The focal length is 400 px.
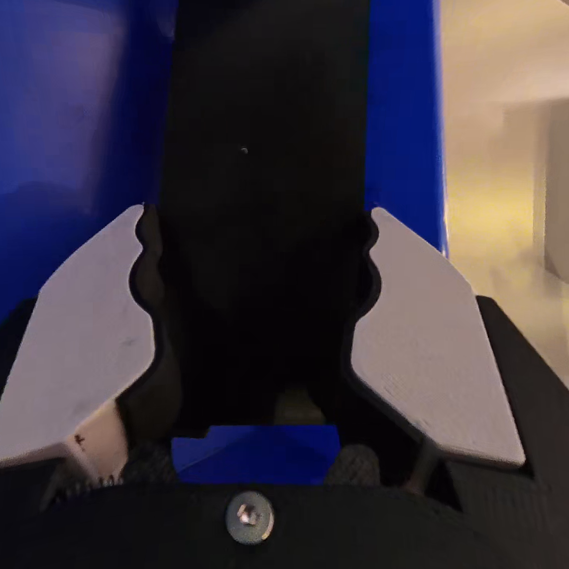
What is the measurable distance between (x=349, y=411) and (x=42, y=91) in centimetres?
16.3

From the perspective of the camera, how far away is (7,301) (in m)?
0.15

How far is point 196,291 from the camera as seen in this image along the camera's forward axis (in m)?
0.13

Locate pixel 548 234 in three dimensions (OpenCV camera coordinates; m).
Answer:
(0.311, -0.064, 0.493)

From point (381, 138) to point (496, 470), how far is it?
0.13 m

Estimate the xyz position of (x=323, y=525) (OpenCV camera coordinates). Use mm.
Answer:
(4, 28, 53)

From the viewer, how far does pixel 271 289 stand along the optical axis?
0.447 ft

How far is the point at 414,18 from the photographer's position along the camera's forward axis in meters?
0.14

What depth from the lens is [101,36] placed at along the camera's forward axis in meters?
0.16

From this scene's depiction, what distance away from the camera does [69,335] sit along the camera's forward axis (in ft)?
0.26

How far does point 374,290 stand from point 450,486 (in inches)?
1.64

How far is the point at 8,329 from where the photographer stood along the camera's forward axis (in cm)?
7.9

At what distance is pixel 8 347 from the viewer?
7.5 centimetres

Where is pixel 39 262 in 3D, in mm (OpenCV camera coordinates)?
(-99, -10, 158)

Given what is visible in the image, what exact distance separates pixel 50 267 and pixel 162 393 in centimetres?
11.7

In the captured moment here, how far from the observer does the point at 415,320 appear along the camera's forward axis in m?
0.09

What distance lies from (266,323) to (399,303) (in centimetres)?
5.6
